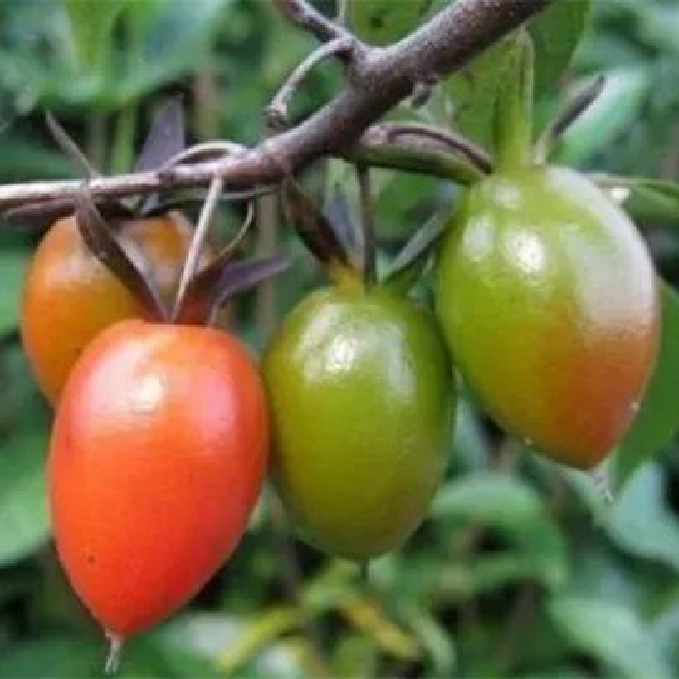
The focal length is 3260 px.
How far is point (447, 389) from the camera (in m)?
0.265
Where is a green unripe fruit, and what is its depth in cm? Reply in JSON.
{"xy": [551, 309], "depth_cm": 25.9}
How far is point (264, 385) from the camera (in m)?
0.264
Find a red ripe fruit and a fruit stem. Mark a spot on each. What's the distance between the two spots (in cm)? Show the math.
Red ripe fruit: pixel (155, 467), depth ≈ 25.3 cm
Fruit stem: pixel (198, 239), depth ≈ 26.1 cm
Difference across the image ≈ 1.8 cm
Depth difference = 26.1 - 25.3 = 0.8 cm
Total distance = √(difference across the image² + depth difference²) = √(1.8² + 0.8²) = 2.0 cm
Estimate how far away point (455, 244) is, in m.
0.266
